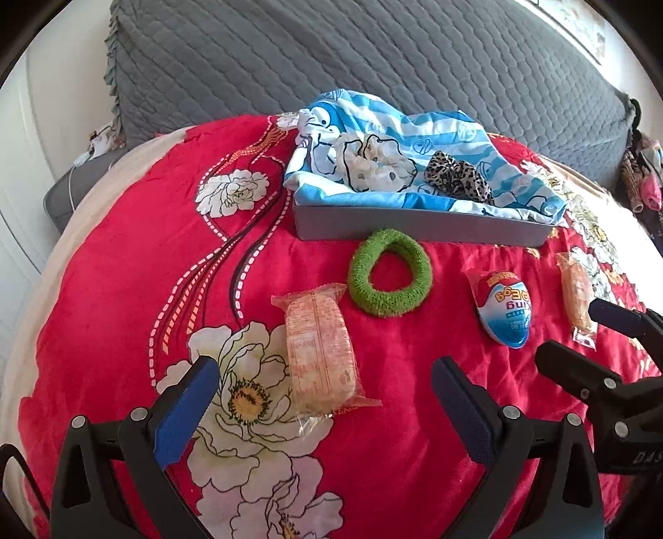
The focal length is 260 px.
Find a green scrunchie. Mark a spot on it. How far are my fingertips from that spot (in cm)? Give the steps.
Where the fingertips would meet: at (327, 351), depth ≈ 13.1 cm
Green scrunchie: at (399, 302), depth ≈ 18.0 cm
Forward = object depth - fingertip depth = 18.0 - 13.1 = 4.9 cm
Right of the fingertips ≈ 5.2 cm
Down from the fingertips ≈ -2.2 cm
Straight-line distance = √(forward² + right² + down²) = √(4.9² + 5.2² + (-2.2)²) = 7.5 cm
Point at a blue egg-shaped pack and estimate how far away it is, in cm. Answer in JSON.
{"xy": [500, 294], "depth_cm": 15.8}
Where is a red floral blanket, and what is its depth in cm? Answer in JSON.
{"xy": [176, 277], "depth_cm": 19.4}
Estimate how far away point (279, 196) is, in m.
0.27
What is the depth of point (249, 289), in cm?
20.3
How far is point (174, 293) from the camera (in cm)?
18.6
